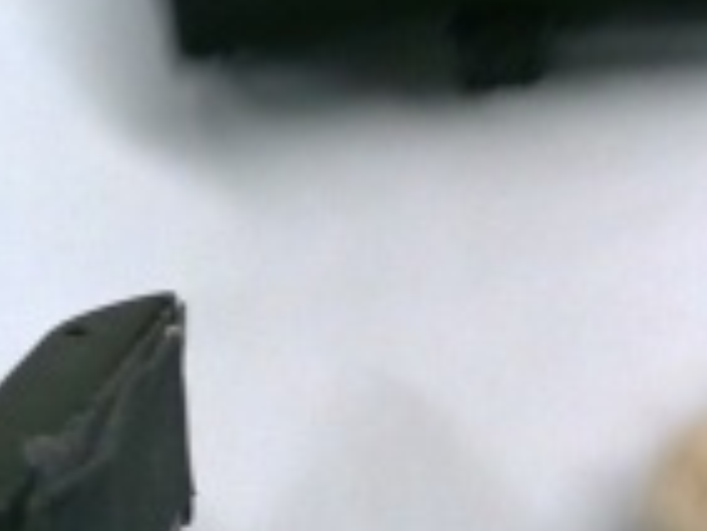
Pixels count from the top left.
How far away does the spot at pixel x=634, y=72 sit from the point where this was shot? Answer in a sentence.
From the viewpoint of this photo, the spot at pixel x=634, y=72 is 6.2 in away.
Which of the spot at pixel x=634, y=333 and the spot at pixel x=42, y=67 is at the greater distance from the camera? Answer in a sentence.
Of the pair the spot at pixel x=634, y=333 and the spot at pixel x=42, y=67, the one farther out is the spot at pixel x=42, y=67.
How far into the scene is the spot at pixel x=448, y=343, counting from the camera? Answer in a sentence.
The spot at pixel x=448, y=343 sits 5.2 in from the camera.
Report the depth value at the spot at pixel x=523, y=273. Answer in a sentence.
The distance between the lens and the spot at pixel x=523, y=273 is 5.5 in.
